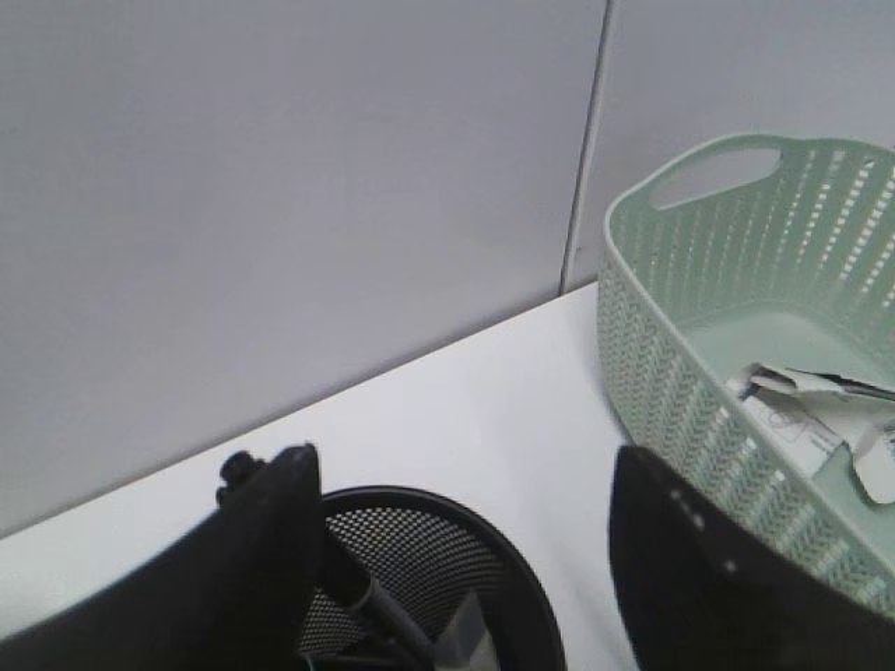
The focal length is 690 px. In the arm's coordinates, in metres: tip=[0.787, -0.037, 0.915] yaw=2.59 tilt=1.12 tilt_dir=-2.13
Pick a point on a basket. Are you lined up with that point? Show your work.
Basket: pixel (769, 269)
Spot straight below the gripper: (456, 622)
Offset right in the picture ~ 0.154 m
Offset up in the picture ~ 0.187 m
Picture right, in the arm's axes = (cos(yaw), sin(yaw)) = (cos(2.59), sin(2.59)) = (-0.852, 0.524)
Picture up, in the arm's axes = (-sin(yaw), cos(yaw)) = (-0.524, -0.852)
Move = offset right * picture right + offset up * picture up = 0.154 * (-0.852, 0.524) + 0.187 * (-0.524, -0.852) = (-0.229, -0.079) m
Goal = tip + move = (0.787, -0.037) + (-0.229, -0.079) = (0.558, -0.116) m
Distance to move = sqrt((-0.229)**2 + (-0.079)**2) = 0.242 m
Lined up (within 0.02 m)? 0.242 >= 0.02, so no
